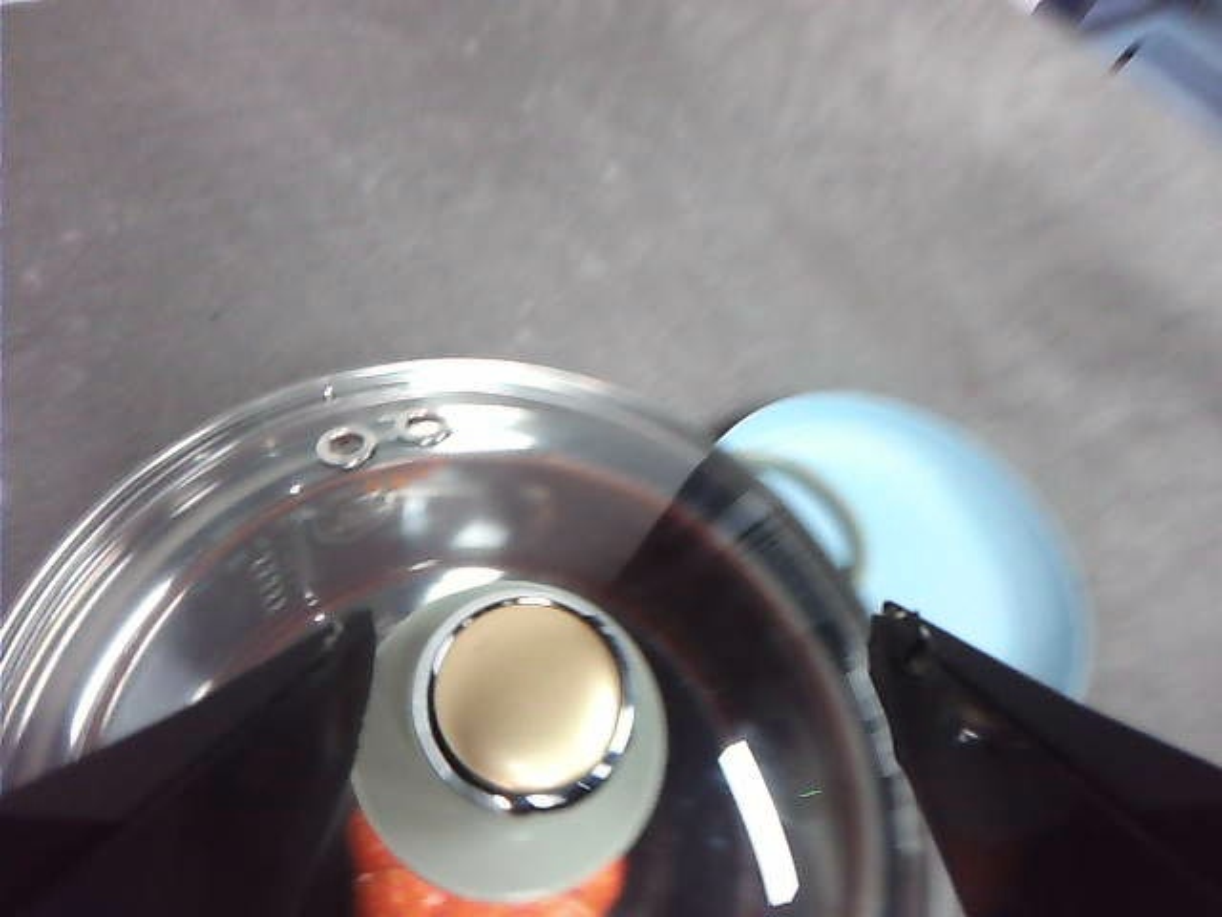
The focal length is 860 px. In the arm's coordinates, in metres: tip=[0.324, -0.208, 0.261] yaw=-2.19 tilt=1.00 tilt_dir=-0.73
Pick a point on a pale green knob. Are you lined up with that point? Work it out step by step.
Pale green knob: at (518, 734)
Spot straight below the gripper: (577, 750)
Offset right in the picture ≈ -0.011 m
Offset up in the picture ≈ 0.002 m
Picture right, in the arm's axes = (cos(yaw), sin(yaw)) = (cos(-2.19), sin(-2.19)) = (-0.580, -0.814)
Picture up, in the arm's axes = (-sin(yaw), cos(yaw)) = (0.814, -0.580)
Move = offset right · picture right + offset up · picture up = -0.011 · (-0.580, -0.814) + 0.002 · (0.814, -0.580) = (0.008, 0.008) m
Goal = tip + move = (0.324, -0.208) + (0.008, 0.008) = (0.332, -0.200) m
Distance to move = √(0.008² + 0.008²) = 0.011 m
Lined up (within 0.02 m)? 0.011 < 0.02, so yes
